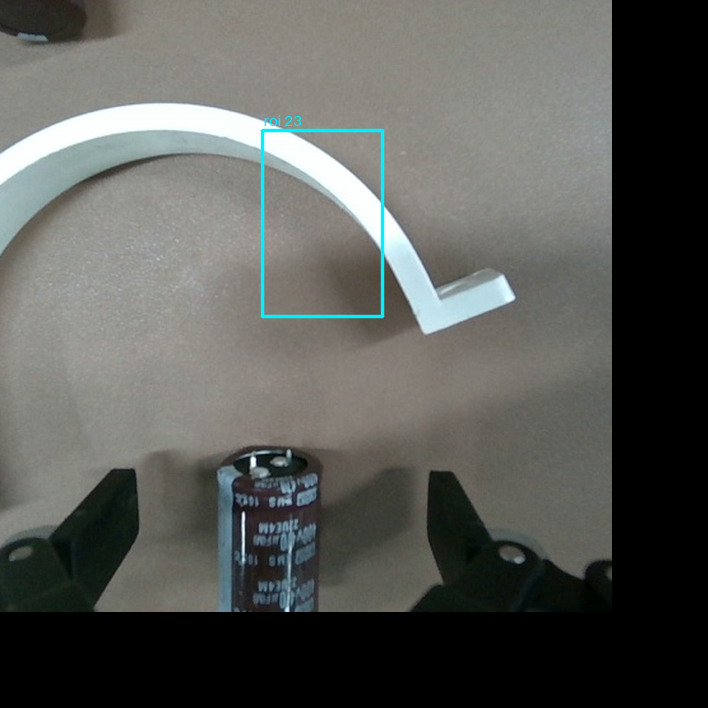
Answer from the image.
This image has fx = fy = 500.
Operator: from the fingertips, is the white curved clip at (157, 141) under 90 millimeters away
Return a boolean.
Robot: False
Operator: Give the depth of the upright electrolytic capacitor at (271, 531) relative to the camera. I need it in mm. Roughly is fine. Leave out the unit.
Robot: 130
